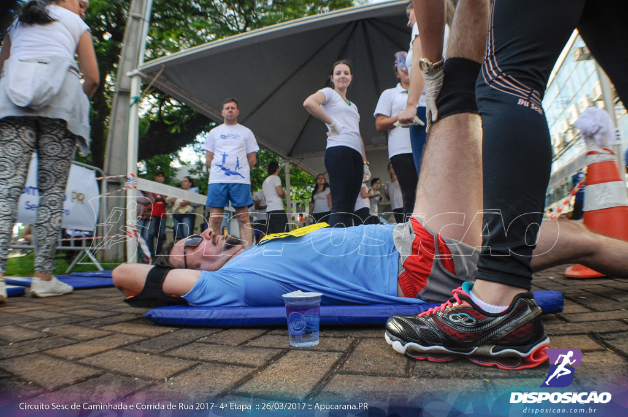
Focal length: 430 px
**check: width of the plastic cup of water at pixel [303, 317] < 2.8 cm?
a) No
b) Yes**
a

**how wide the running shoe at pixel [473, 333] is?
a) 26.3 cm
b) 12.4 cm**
b

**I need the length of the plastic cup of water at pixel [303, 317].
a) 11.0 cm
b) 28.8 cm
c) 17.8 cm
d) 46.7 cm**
a

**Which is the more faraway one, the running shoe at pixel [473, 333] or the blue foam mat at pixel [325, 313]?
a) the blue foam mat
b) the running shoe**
a

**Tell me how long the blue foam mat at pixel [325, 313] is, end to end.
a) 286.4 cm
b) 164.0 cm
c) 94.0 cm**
c

